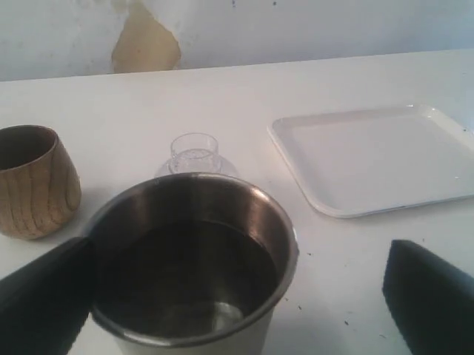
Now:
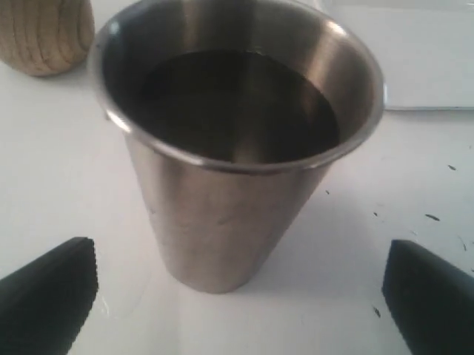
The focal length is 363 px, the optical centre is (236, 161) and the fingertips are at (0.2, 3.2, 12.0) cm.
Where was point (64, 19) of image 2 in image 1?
[54, 192]
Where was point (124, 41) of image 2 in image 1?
[96, 237]
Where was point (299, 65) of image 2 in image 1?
[239, 223]
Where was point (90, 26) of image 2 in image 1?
[76, 190]
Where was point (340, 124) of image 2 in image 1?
[276, 266]
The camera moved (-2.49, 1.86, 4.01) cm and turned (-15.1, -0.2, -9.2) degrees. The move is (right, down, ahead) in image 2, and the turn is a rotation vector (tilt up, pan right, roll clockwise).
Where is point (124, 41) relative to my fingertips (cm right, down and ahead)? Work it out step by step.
In image 1: (96, 237)
Lens distortion: small
Corrected for the turn = (96, 237) rotated by (15.1, 0.2, 9.2) degrees = (97, 118)
Disparity in y = 118 - 41 = 77 px
Pixels from centre = 118 - 161 = -43 px
Depth = (focal length * move down - pixels from centre * move ahead) / disparity = (363 * 1.86 - (-43) * 4.01) / 77 = (675.18 - (-172.43)) / 77 = 847.61 / 77 = 11.0 cm
Right of the camera = (x - centre x) * depth / focal length = (124 - 236) * 11.0 / 363 = -3.4 cm
Down from the camera = (y - centre y) * depth / focal length = (41 - 161) * 11.0 / 363 = -3.6 cm
From the fingertips = (right, down, depth) - fingertips = (-3.4, -3.6, 11.0) - (0.2, 3.2, 12.0) = (-3.6, -6.8, -1.0) cm
Between the fingers? no
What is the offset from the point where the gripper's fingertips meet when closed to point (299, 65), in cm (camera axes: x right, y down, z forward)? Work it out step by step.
In image 1: (239, 223)
Lens distortion: small
Corrected for the turn = (239, 223) rotated by (15.1, 0.2, 9.2) degrees = (238, 127)
Disparity in y = 127 - 65 = 62 px
Pixels from centre = 127 - 161 = -34 px
Depth = (focal length * move down - pixels from centre * move ahead) / disparity = (363 * 1.86 - (-34) * 4.01) / 62 = (675.18 - (-136.34)) / 62 = 811.52 / 62 = 13.1 cm
Right of the camera = (x - centre x) * depth / focal length = (299 - 236) * 13.1 / 363 = 2.3 cm
Down from the camera = (y - centre y) * depth / focal length = (65 - 161) * 13.1 / 363 = -3.5 cm
From the fingertips = (right, down, depth) - fingertips = (2.3, -3.5, 13.1) - (0.2, 3.2, 12.0) = (2.1, -6.7, 1.1) cm
Between the fingers? no
